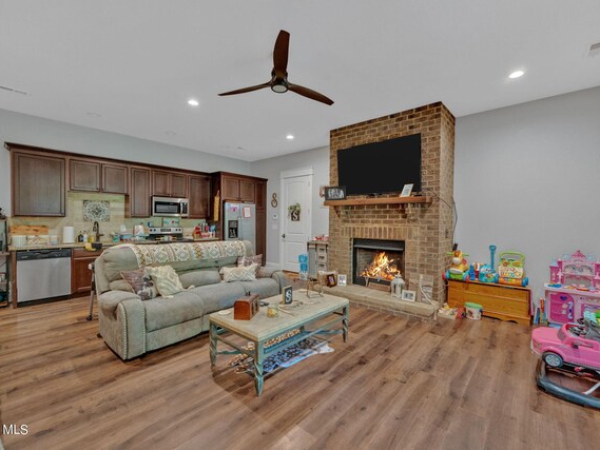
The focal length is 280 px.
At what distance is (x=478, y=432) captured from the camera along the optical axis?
1.63 metres

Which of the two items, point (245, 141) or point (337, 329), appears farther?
point (245, 141)

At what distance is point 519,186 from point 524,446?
3.19 m

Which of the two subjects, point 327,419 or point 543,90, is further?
point 543,90

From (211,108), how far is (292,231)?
11.0 ft

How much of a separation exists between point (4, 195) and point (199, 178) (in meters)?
2.97

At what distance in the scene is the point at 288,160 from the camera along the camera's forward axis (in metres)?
6.62

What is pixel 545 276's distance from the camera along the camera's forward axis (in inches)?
136

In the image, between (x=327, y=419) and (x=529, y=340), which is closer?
(x=327, y=419)

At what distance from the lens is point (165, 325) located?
2665mm

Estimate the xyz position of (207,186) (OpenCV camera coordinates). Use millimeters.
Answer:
(-2088, -887, 6388)

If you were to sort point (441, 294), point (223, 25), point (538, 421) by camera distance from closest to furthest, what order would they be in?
point (538, 421) → point (223, 25) → point (441, 294)

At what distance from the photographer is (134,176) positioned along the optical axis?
17.2 feet

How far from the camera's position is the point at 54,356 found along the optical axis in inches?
102

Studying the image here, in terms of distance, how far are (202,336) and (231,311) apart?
2.76 feet

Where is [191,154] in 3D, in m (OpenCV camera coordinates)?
(-2.41, -1.58, 6.29)

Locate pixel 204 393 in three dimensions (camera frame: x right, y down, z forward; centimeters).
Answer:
(-69, 122, 205)

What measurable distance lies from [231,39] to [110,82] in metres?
1.77

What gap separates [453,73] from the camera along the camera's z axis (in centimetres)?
285

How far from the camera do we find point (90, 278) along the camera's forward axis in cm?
457

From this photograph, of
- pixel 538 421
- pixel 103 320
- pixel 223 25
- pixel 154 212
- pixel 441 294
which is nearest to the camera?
pixel 538 421

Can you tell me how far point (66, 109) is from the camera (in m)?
4.09

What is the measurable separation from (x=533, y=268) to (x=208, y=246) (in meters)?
4.29
